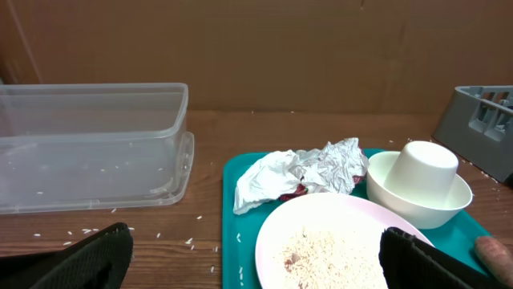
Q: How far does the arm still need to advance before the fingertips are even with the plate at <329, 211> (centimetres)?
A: about 17.9cm
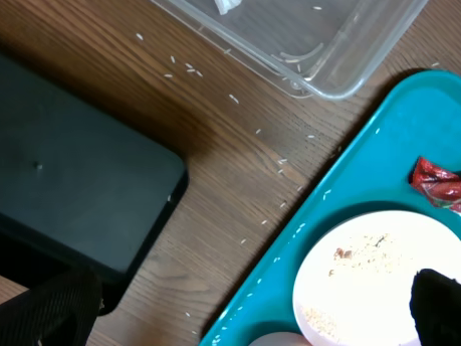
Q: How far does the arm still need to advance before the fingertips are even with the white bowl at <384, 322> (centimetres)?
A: about 17.7cm
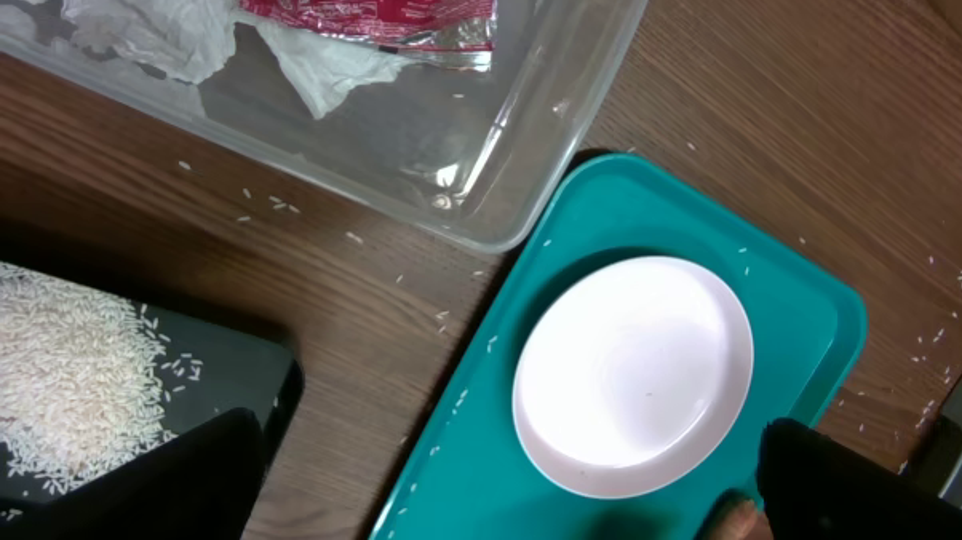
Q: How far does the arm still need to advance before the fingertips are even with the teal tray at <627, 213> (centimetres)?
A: about 26.2cm
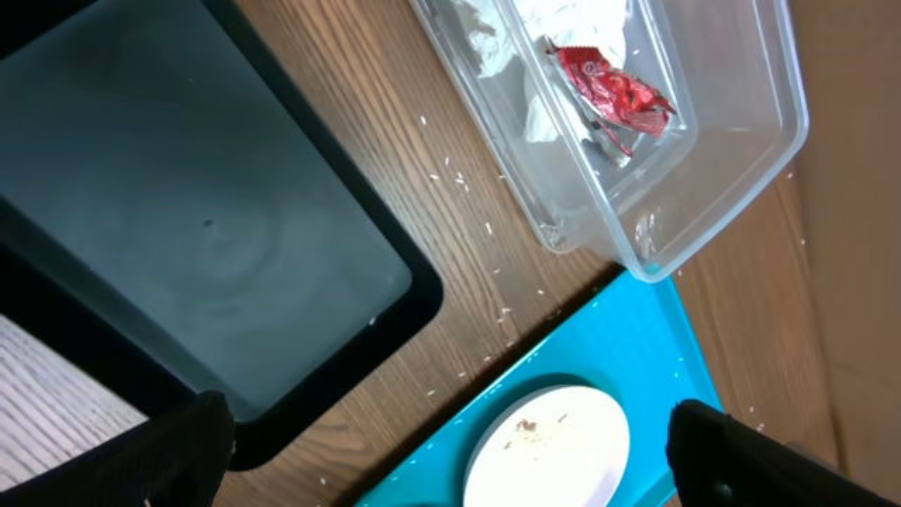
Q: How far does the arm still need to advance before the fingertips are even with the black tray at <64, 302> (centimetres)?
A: about 15.2cm
